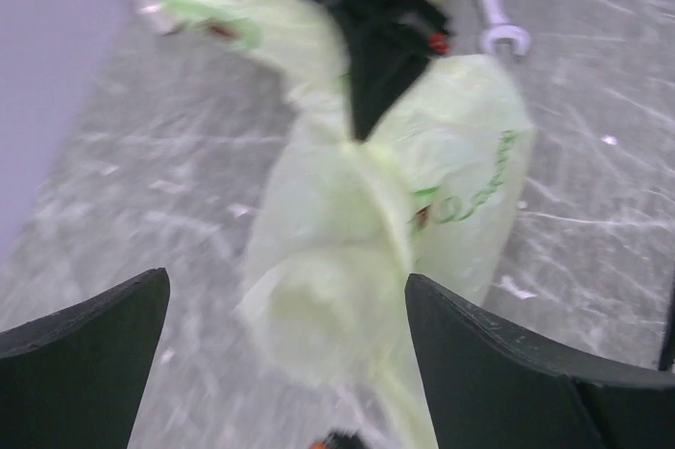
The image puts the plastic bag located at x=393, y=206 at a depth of 302 millimeters.
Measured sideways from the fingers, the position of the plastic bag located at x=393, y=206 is 70 millimeters to the right.
